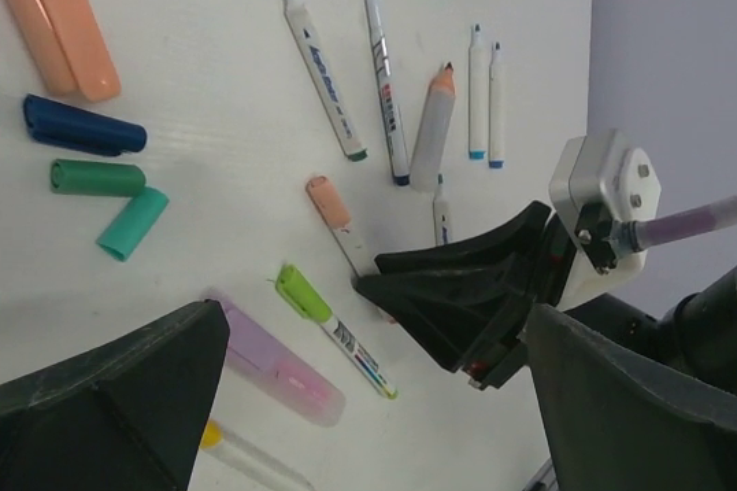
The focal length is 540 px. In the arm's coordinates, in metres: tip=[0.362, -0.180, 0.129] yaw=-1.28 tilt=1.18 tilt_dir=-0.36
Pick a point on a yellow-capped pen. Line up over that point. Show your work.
Yellow-capped pen: at (255, 464)
Spot straight below the gripper: (135, 280)
Gap right in the image ≈ 0.058 m
Gap up in the image ≈ -0.099 m
Image right, in the arm's axes = (cos(yaw), sin(yaw)) = (cos(-1.28), sin(-1.28)) = (0.287, -0.958)
Image up, in the arm's axes = (-sin(yaw), cos(yaw)) = (0.958, 0.287)
Move = gap right · image right + gap up · image up = 0.058 · (0.287, -0.958) + (-0.099) · (0.958, 0.287) = (-0.078, -0.084) m
Goal = tip + move = (0.362, -0.180) + (-0.078, -0.084) = (0.284, -0.264) m
Length of the move = √((-0.078)² + (-0.084)²) = 0.115 m
Lined up before the move (within 0.02 m)? 0.115 ≥ 0.02, so no
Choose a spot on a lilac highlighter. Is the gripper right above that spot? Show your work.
Lilac highlighter: at (282, 361)
Spot straight below the gripper: (135, 280)
Gap right in the image ≈ 0.069 m
Gap up in the image ≈ -0.047 m
Image right, in the arm's axes = (cos(yaw), sin(yaw)) = (cos(-1.28), sin(-1.28)) = (0.287, -0.958)
Image up, in the arm's axes = (-sin(yaw), cos(yaw)) = (0.958, 0.287)
Move = gap right · image right + gap up · image up = 0.069 · (0.287, -0.958) + (-0.047) · (0.958, 0.287) = (-0.025, -0.080) m
Goal = tip + move = (0.362, -0.180) + (-0.025, -0.080) = (0.337, -0.260) m
Length of the move = √((-0.025)² + (-0.080)²) = 0.084 m
Lined up (within 0.02 m)? 0.084 ≥ 0.02, so no
